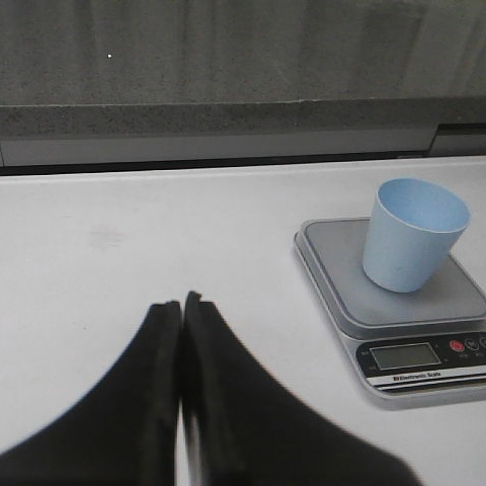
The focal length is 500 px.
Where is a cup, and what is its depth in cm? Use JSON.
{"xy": [417, 238], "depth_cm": 39.9}
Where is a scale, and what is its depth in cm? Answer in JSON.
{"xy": [426, 346], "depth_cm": 42.5}
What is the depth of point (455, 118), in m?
0.67
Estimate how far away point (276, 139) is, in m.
0.66
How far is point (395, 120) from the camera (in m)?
0.66
